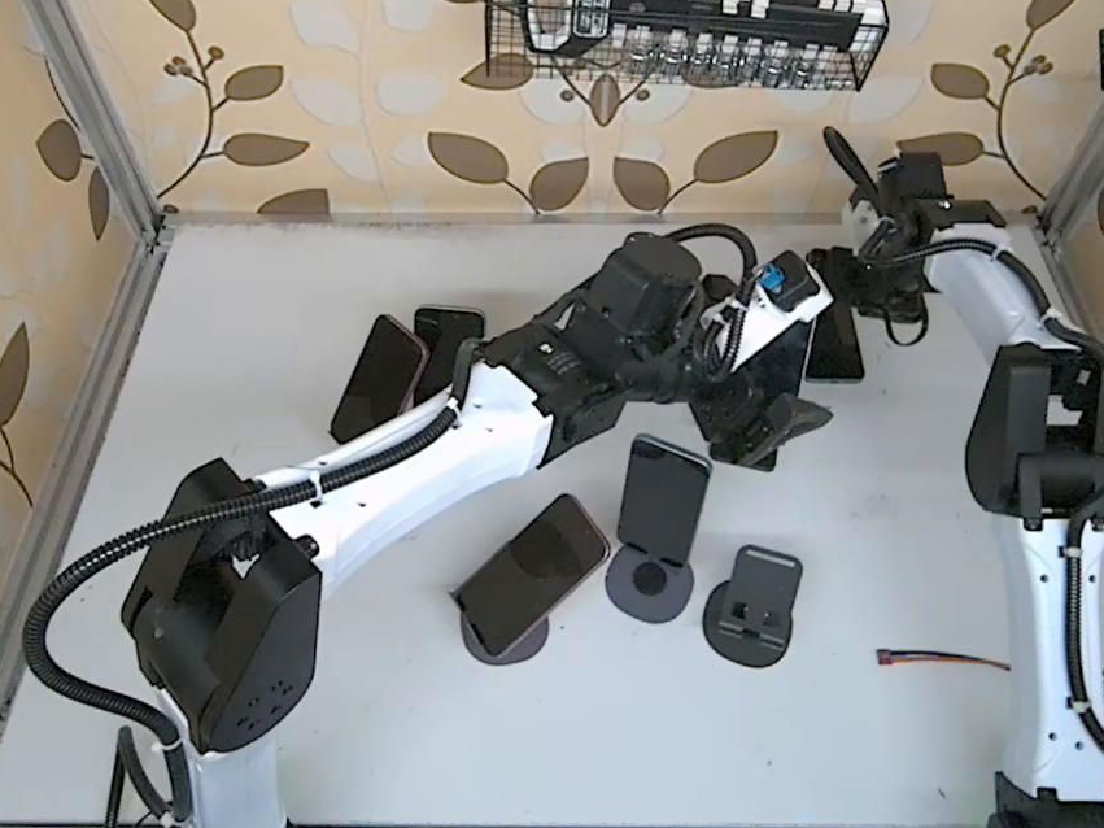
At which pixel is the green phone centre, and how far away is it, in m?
(671, 484), 0.794 m
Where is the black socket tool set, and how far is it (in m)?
(575, 1), 0.862 m
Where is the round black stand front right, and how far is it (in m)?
(732, 618), 0.845 m
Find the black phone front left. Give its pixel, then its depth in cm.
(514, 588), 85.4 cm
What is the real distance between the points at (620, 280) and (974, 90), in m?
0.711
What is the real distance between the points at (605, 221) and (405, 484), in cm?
79.9
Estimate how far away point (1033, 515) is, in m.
0.680
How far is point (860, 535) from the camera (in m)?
0.958
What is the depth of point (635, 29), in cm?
88.6
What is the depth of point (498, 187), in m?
1.236
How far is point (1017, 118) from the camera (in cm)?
115.4
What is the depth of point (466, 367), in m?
0.582
